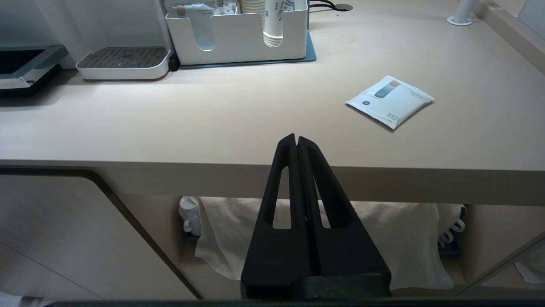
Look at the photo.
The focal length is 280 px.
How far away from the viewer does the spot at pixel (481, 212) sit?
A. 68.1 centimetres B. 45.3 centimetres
A
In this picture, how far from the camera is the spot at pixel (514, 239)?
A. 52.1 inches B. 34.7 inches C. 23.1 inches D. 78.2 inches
C
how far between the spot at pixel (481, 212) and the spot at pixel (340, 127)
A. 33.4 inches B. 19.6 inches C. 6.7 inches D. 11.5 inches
B
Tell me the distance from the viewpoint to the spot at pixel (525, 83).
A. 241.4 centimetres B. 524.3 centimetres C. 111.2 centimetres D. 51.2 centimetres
D
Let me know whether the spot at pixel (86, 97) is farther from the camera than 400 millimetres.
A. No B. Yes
B
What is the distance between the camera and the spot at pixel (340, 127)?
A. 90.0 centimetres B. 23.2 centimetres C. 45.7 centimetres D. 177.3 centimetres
C
